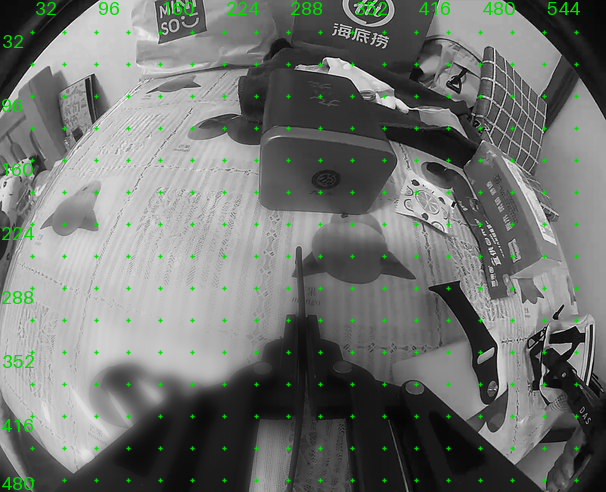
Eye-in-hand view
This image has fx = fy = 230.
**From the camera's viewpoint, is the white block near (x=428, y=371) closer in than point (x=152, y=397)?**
nope

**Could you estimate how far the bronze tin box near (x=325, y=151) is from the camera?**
4.6 inches

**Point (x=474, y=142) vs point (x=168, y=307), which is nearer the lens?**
point (x=168, y=307)

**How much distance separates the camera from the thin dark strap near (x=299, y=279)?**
5.1 inches

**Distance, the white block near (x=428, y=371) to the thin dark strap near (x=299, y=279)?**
4.2 inches

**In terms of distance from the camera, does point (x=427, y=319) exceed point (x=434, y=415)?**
yep

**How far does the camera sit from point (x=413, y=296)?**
5.8 inches

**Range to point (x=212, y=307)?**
4.9 inches

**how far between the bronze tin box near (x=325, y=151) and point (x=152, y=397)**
6.6 inches

